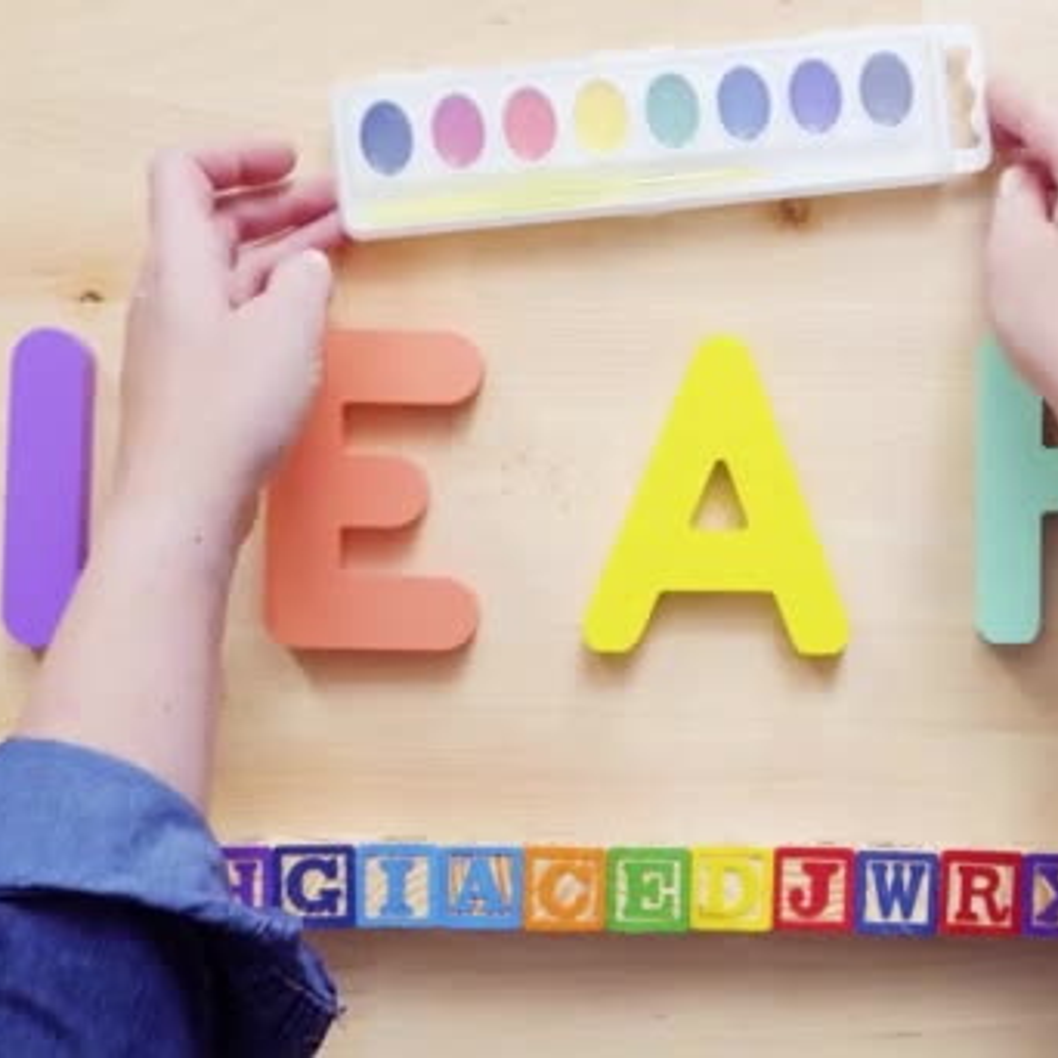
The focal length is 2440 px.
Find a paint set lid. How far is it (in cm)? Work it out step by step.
Pixel: (660, 131)
Opposite edges: (338, 162), (982, 100)
Span in pixels = sqrt((982 - 338)^2 + (162 - 100)^2) = 647 px
Real span: about 21.4 cm
Depth = focal length * real span / span in pixels = 2440 * 21.4 / 647 = 80.7 cm
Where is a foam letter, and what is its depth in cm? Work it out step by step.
Pixel: (44, 481)
Opposite edges: (35, 648), (54, 332)
Span in pixels = sqrt((54 - 35)^2 + (648 - 332)^2) = 317 px
Real span: about 10.5 cm
Depth = focal length * real span / span in pixels = 2440 * 10.5 / 317 = 80.8 cm
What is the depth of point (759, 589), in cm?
81.5
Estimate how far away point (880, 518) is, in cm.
82.5
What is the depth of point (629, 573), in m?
0.817
